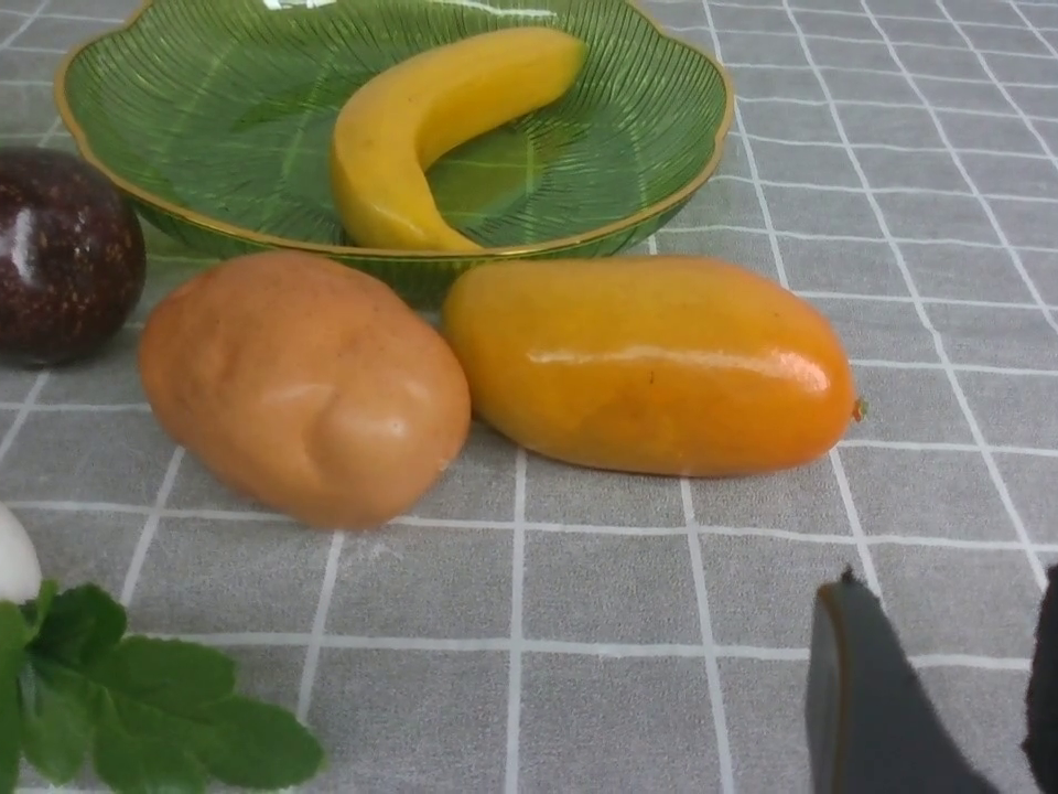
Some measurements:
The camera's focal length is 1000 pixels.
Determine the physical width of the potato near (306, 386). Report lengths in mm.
84 mm

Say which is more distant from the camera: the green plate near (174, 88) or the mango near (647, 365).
The green plate

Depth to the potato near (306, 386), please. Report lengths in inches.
9.3 in

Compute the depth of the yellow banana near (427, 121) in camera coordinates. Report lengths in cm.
38.1 cm

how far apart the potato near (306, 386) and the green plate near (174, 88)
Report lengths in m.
0.240 m

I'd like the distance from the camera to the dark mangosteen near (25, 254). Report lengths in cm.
27.9 cm

